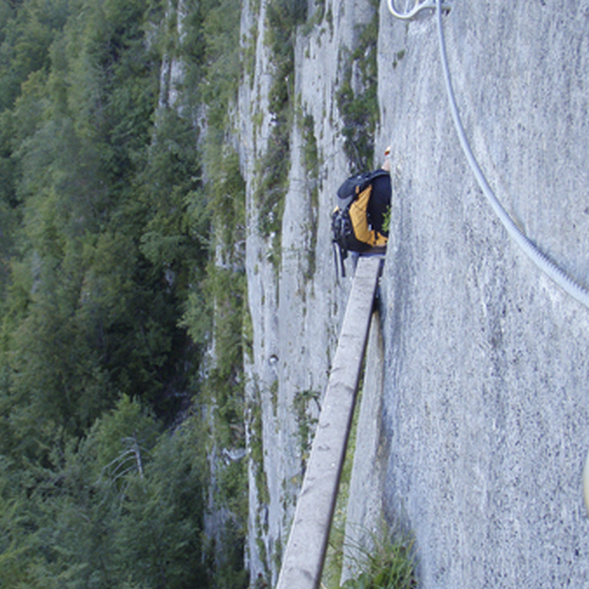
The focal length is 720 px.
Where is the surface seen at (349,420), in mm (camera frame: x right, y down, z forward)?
(275, 639, 3595)

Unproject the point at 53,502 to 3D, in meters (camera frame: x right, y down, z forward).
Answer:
(-6.81, 5.87, 19.64)

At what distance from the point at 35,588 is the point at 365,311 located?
49.3ft

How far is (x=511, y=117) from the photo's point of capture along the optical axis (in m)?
2.18

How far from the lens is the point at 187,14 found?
20.8m

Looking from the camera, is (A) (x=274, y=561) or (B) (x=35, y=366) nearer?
(A) (x=274, y=561)

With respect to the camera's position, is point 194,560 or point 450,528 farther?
point 194,560

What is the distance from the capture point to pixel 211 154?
15589mm

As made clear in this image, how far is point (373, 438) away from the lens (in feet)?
13.6

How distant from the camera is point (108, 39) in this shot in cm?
2820

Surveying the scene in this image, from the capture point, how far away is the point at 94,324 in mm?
23181

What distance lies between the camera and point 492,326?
89.0 inches

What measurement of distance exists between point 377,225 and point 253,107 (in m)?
7.62

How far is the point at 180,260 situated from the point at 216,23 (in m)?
8.33

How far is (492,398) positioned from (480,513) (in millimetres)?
369

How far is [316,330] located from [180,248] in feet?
47.1

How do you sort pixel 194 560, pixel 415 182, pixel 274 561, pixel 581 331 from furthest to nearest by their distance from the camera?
pixel 194 560, pixel 274 561, pixel 415 182, pixel 581 331

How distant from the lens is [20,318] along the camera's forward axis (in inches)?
1084

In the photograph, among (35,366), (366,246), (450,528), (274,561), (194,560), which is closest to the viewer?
(450,528)

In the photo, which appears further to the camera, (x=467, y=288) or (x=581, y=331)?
(x=467, y=288)

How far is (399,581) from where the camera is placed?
2995 mm

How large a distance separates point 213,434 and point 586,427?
1579cm

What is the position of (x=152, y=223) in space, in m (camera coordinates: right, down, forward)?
(-4.49, -2.21, 22.56)
